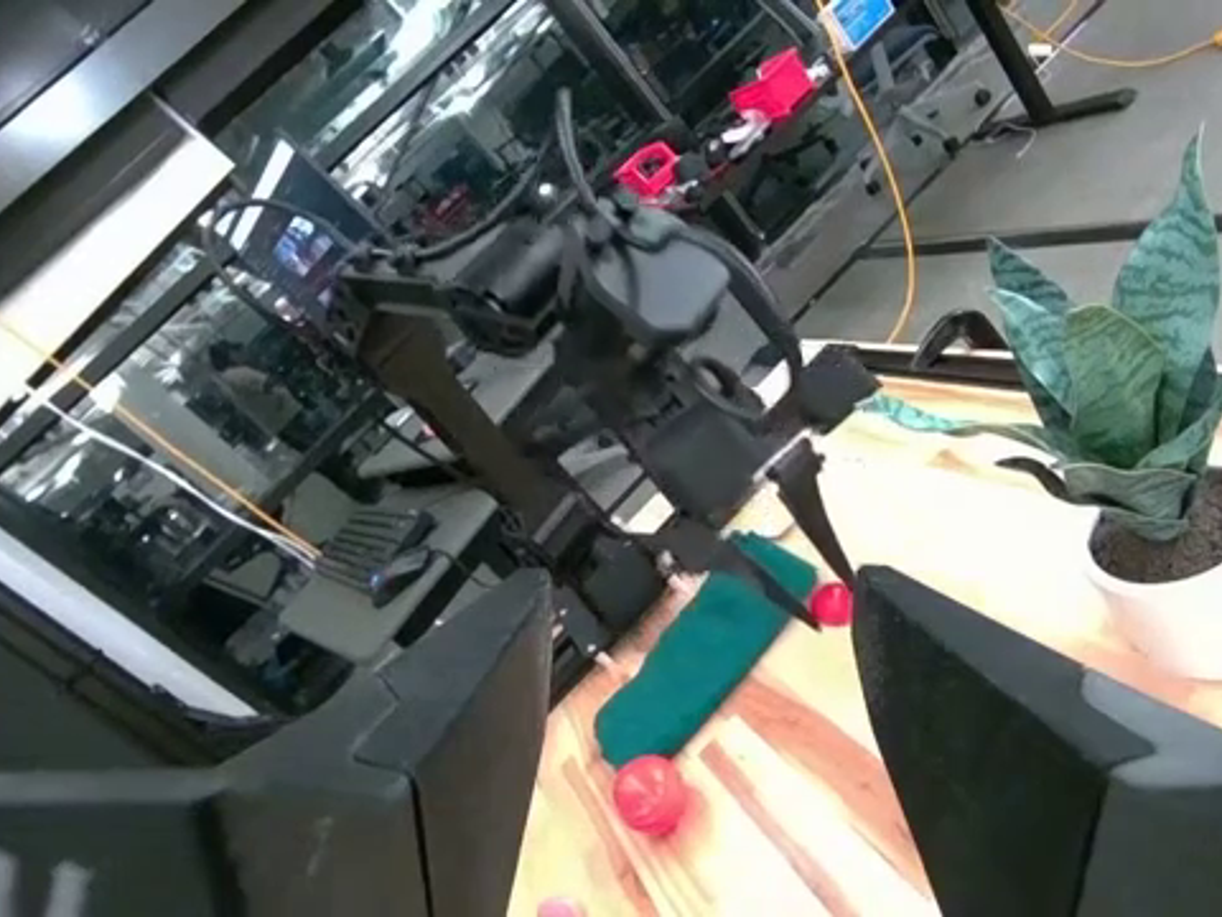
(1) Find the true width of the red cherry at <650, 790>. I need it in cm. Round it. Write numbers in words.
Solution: Five centimetres
